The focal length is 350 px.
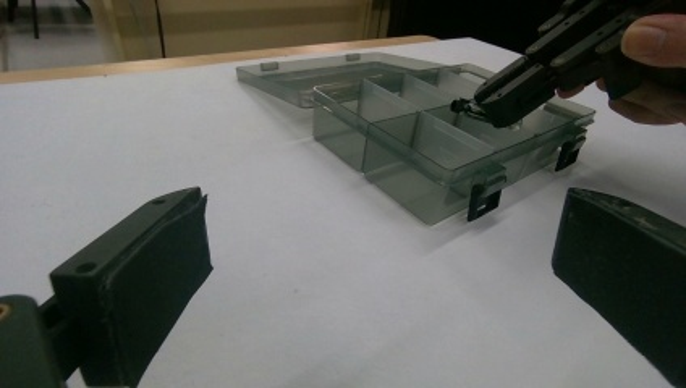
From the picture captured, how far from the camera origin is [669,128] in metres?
0.38

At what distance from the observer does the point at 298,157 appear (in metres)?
0.26

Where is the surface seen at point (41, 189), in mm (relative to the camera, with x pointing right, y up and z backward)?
(-174, 2, -201)

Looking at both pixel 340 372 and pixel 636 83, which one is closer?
pixel 340 372

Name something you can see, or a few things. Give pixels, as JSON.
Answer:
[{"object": "box", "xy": [421, 154]}]

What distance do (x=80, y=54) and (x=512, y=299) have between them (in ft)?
9.54

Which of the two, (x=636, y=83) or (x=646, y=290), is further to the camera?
(x=636, y=83)

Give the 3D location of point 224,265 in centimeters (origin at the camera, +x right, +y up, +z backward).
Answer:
(-5.8, -3.6, -17.2)

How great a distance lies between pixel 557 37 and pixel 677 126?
0.29 metres

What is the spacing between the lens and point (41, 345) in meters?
0.04

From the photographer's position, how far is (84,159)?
0.753ft

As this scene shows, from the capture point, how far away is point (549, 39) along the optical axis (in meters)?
0.22

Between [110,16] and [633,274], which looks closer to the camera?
[633,274]

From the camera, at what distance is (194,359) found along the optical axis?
135 millimetres

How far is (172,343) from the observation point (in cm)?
13.9

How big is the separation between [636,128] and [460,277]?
1.111ft

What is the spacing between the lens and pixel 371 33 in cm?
182.2

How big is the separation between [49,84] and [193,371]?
0.32 m
